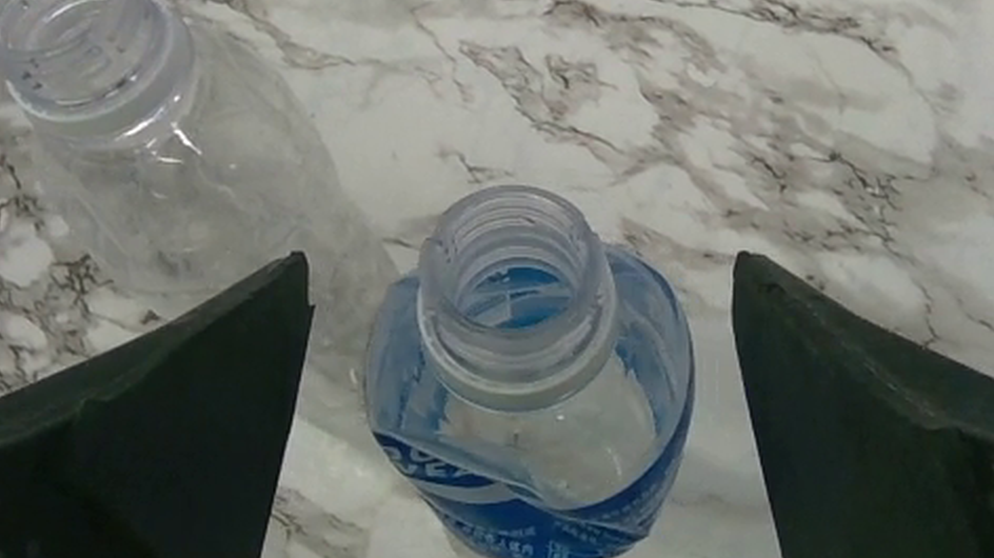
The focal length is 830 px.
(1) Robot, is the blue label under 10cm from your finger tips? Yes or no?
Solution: Yes
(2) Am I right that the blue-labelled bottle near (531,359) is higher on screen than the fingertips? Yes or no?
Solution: No
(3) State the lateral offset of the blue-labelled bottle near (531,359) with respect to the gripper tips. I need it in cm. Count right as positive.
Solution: +0.3
